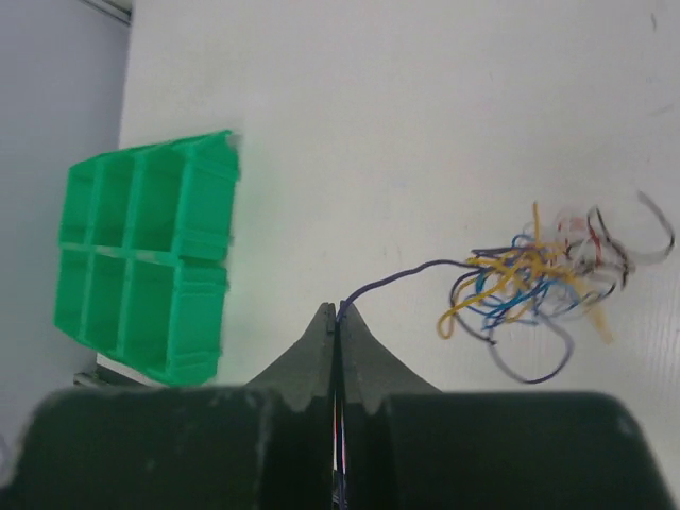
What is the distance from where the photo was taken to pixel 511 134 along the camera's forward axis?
0.357 metres

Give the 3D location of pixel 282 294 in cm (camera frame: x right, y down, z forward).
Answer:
(-7.1, 4.1, 49.9)

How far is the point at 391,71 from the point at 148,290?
42.5cm

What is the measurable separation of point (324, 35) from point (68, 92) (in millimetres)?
564

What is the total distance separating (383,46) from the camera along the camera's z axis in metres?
0.444

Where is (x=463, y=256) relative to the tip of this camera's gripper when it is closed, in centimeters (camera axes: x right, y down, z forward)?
(11.2, -2.1, 22.4)

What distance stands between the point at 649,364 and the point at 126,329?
1.873ft

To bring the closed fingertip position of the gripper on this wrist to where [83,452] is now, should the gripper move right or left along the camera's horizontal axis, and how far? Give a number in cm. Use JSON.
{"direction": "left", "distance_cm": 1.8}

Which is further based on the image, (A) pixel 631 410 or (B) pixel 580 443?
(A) pixel 631 410

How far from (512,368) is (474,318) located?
2.00 inches

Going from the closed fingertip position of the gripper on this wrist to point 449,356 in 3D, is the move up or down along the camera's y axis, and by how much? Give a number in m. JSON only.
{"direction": "down", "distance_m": 0.069}

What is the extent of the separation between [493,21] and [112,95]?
2.509 ft

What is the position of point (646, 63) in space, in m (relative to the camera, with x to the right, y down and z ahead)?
(0.227, -0.147, 0.306)

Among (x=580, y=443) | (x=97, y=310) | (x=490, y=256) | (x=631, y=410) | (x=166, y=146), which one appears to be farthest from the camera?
(x=97, y=310)

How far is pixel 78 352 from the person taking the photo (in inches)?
31.82

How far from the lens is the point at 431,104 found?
404 millimetres

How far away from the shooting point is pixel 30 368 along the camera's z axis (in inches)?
29.37

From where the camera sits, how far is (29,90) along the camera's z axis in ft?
2.364

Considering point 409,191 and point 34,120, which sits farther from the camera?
point 34,120

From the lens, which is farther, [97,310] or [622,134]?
[97,310]

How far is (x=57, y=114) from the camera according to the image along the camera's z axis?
75.8 centimetres

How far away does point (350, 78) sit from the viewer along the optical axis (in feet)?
1.530

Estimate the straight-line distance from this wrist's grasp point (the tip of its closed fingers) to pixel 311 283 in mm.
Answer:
325

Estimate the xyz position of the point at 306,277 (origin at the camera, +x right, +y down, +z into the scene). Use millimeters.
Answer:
(-40, 20, 479)

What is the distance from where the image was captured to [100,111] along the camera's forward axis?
2.678 ft

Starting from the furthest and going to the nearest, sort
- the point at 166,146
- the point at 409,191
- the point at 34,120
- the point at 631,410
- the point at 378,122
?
1. the point at 34,120
2. the point at 166,146
3. the point at 378,122
4. the point at 409,191
5. the point at 631,410

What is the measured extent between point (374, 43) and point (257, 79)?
0.184m
